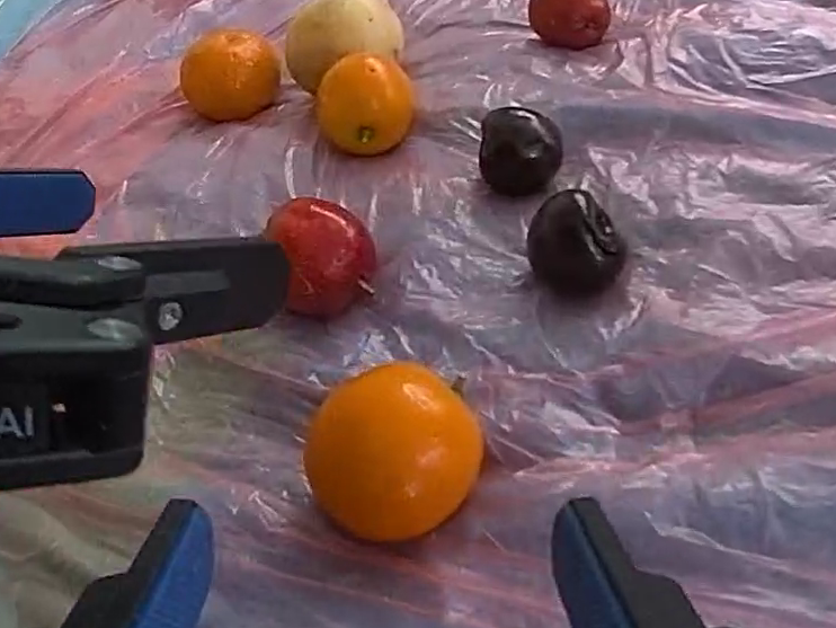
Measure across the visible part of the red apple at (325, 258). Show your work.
Actual span ≈ 3.6 cm
Edges: (308, 197), (341, 314)
Span in the image = √((341 - 308)² + (314 - 197)²) = 122 px
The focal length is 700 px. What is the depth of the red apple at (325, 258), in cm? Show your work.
Distance from the camera = focal length × actual span / span in the image = 700 × 3.6 / 122 = 20.7 cm
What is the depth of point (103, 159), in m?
0.28
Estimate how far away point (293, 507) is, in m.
0.17
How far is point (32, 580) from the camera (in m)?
0.17
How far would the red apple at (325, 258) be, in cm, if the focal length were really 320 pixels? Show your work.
Distance from the camera = focal length × actual span / span in the image = 320 × 3.6 / 122 = 9.4 cm
